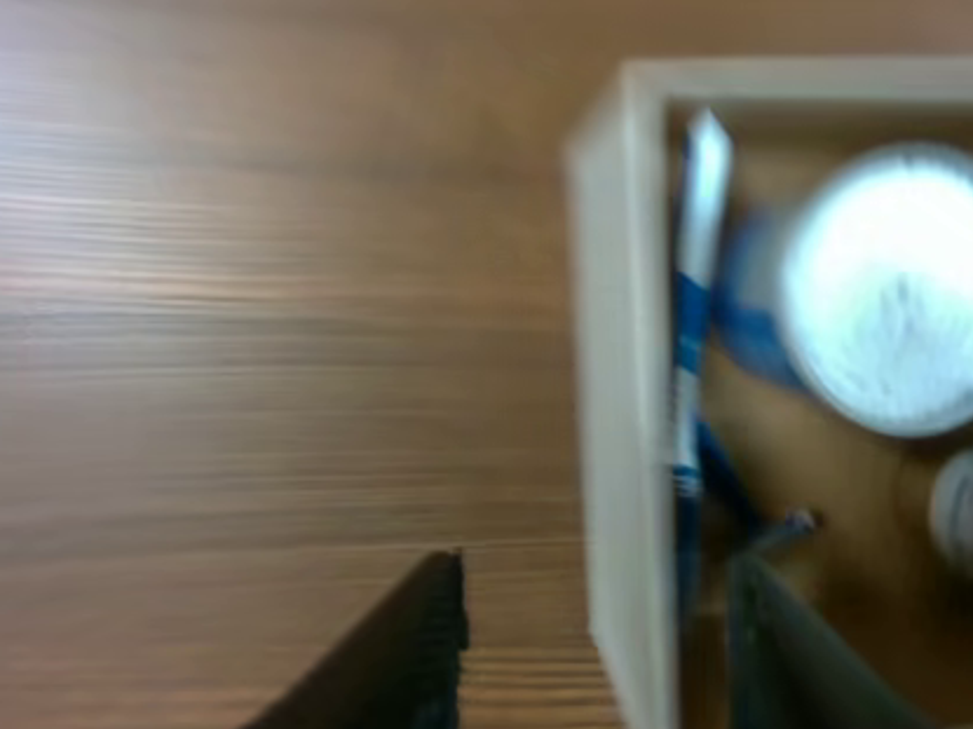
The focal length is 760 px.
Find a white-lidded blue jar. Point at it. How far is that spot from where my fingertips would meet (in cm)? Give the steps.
Where the fingertips would meet: pixel (592, 590), depth ~ 9.5 cm
White-lidded blue jar: pixel (875, 282), depth ~ 22.0 cm
Ahead = object depth - fingertip depth = 22.0 - 9.5 = 12.5 cm
Right of the fingertips ~ 8.0 cm
Down from the fingertips ~ -4.5 cm
Distance = sqrt(ahead**2 + right**2 + down**2) = sqrt(12.5**2 + 8.0**2 + (-4.5)**2) = 15.5 cm
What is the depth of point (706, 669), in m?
0.259
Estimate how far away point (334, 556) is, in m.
0.274
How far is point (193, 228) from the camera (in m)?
0.261
